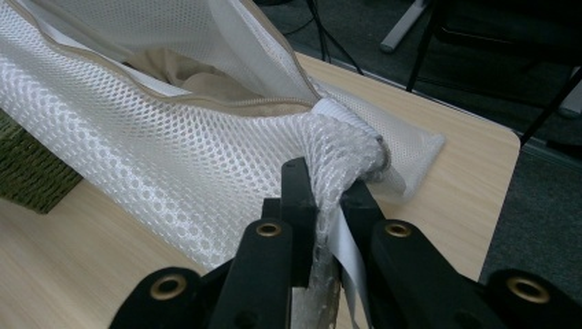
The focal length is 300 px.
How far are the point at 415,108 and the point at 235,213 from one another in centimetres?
38.4

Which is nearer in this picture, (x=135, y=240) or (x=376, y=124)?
(x=135, y=240)

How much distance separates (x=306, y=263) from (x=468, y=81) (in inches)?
58.15

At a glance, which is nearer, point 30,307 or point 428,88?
point 30,307

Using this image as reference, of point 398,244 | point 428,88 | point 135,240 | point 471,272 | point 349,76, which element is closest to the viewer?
point 398,244

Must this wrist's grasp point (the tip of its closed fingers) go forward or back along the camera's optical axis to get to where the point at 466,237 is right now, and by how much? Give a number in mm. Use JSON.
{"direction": "forward", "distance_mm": 232}

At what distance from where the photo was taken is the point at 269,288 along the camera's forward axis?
5.5 cm

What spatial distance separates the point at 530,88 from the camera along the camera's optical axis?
4.077 ft

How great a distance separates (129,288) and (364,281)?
0.36 m

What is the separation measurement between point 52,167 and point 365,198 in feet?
1.45

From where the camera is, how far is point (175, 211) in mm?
140

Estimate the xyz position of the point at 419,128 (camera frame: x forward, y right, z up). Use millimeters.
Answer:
(425, 185, 53)

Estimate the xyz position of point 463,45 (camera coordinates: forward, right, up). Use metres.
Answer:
(0.876, 0.514, 0.354)

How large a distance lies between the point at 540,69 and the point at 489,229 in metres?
1.37

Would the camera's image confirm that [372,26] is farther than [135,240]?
Yes

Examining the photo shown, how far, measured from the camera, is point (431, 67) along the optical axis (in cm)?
133.4

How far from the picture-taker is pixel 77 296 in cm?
34.5

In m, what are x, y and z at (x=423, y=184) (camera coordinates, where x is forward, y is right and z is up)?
(0.381, 0.172, -0.025)

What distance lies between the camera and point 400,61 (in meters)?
1.34

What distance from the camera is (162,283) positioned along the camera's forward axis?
0.06 metres

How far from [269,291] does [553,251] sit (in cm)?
125.0

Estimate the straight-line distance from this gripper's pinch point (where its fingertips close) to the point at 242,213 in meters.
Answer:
0.05

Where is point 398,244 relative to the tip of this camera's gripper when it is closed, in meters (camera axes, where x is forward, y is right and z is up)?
(-0.047, 0.015, -0.009)

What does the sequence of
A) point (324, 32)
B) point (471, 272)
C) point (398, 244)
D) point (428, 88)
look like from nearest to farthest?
point (398, 244), point (471, 272), point (428, 88), point (324, 32)

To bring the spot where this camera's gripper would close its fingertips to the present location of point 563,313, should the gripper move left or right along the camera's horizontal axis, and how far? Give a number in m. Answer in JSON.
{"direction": "right", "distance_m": 0.038}

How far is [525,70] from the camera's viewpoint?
4.241 ft

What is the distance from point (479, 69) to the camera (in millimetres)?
1314
